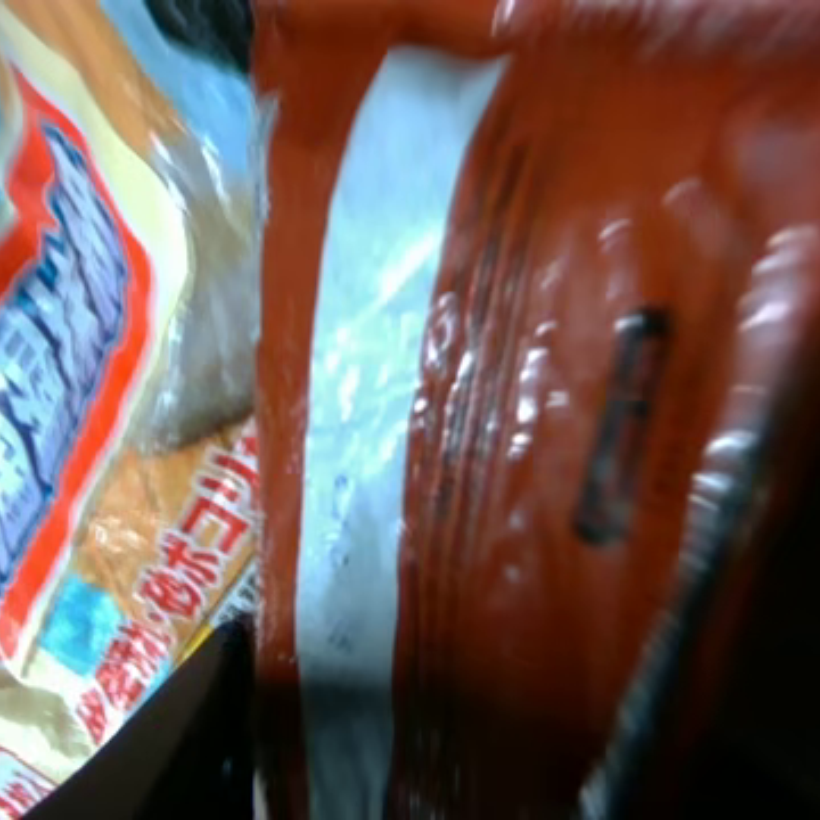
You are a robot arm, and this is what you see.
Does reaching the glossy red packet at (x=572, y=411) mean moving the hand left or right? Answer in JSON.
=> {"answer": "right"}
